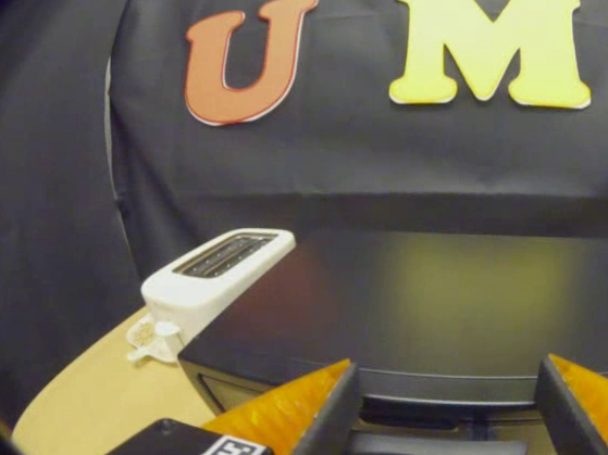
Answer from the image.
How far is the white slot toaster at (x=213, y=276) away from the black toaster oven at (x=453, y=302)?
They're about 10.0 inches apart.

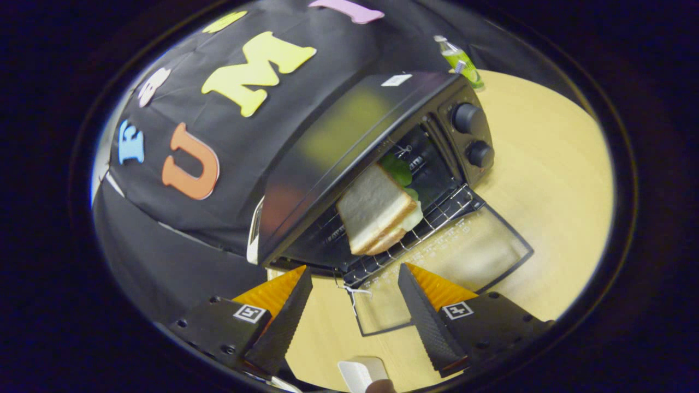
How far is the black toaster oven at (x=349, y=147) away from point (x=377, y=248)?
They're about 5.5 inches apart.

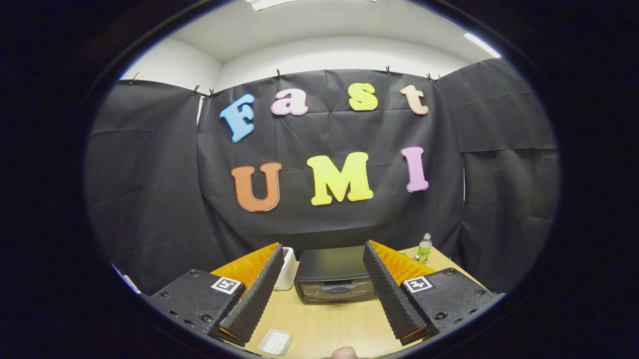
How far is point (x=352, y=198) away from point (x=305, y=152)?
They're about 15.7 inches apart.

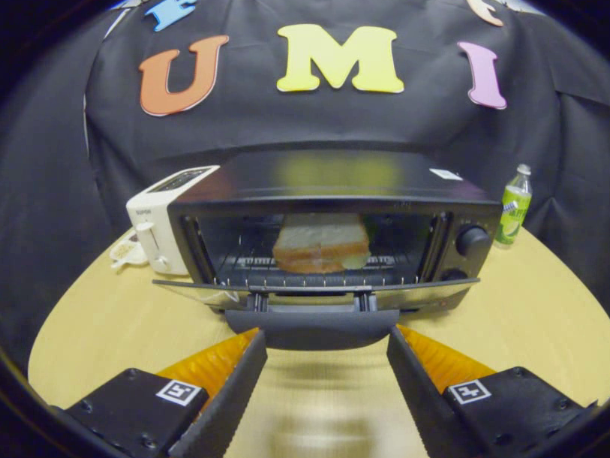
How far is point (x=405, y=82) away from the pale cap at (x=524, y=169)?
They're about 16.9 inches apart.

